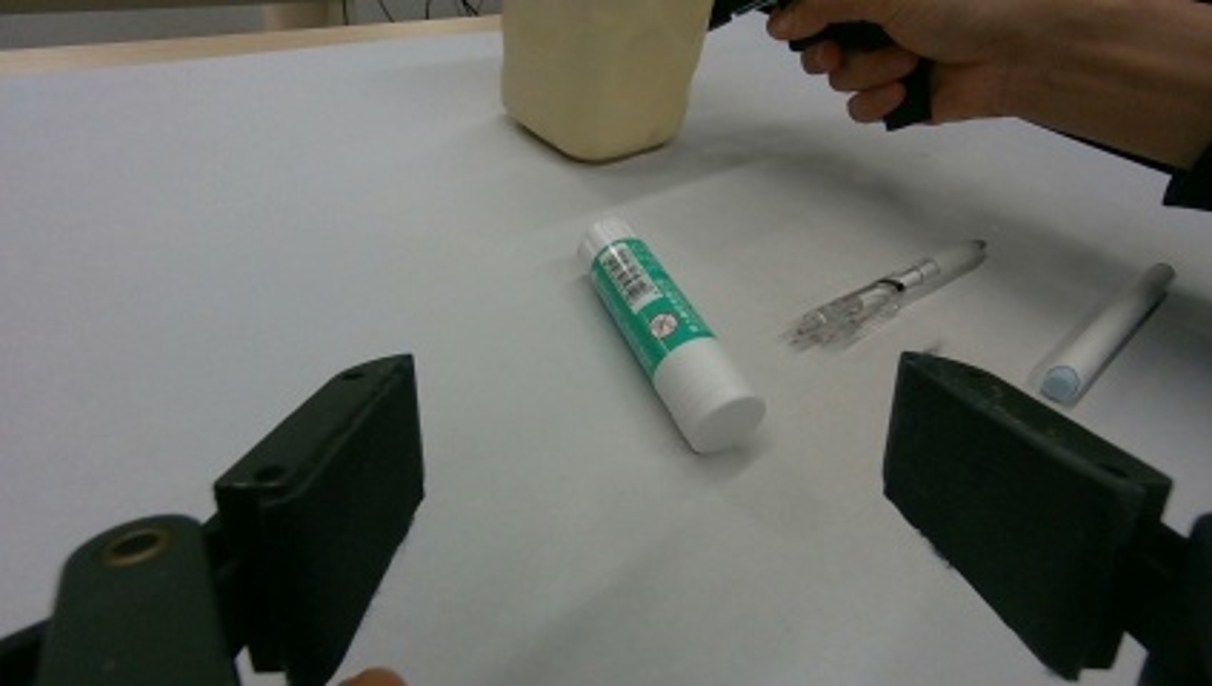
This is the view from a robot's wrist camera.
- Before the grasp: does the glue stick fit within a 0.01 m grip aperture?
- no
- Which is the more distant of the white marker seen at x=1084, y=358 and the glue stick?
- the white marker
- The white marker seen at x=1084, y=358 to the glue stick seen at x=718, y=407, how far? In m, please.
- approximately 0.174 m
